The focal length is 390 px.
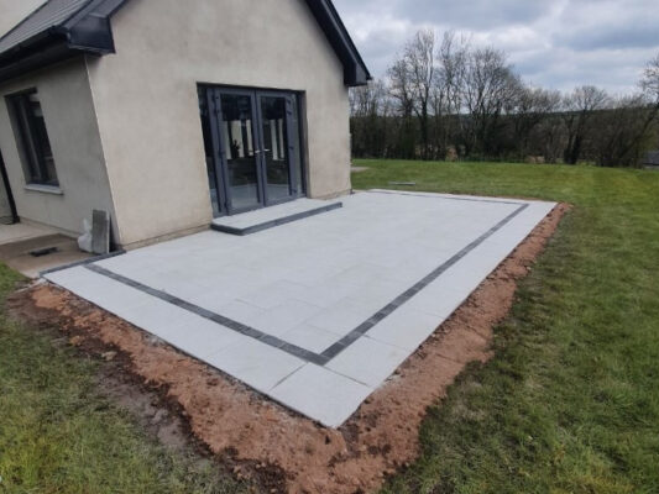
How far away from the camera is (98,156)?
5.19m

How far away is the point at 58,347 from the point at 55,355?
0.44ft

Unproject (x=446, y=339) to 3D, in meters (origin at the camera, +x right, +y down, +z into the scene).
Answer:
(0.95, 0.74, 3.14)

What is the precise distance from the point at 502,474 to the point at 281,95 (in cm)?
728

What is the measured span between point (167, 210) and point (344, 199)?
4.54 metres

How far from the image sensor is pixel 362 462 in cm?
198

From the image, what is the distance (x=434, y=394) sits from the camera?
97.0 inches

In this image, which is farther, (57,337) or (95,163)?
(95,163)

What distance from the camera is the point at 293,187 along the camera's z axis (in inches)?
328

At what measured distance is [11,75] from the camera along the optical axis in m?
6.07

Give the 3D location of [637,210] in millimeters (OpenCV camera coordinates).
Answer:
(6208, -739, 7926)

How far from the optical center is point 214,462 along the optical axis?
198 centimetres

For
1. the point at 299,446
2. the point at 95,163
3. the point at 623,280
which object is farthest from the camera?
the point at 95,163

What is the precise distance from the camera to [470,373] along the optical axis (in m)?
2.68

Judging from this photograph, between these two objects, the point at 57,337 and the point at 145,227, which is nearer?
the point at 57,337

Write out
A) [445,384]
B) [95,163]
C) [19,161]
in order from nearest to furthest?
[445,384] → [95,163] → [19,161]

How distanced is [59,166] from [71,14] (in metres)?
2.42

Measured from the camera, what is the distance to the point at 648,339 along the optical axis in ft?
10.0

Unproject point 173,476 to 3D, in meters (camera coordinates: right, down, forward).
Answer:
(-0.77, 1.14, 1.90)

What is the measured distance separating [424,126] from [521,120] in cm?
659

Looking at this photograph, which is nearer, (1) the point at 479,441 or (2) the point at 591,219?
(1) the point at 479,441

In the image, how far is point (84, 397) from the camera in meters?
2.49

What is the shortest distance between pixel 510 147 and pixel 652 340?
2742cm
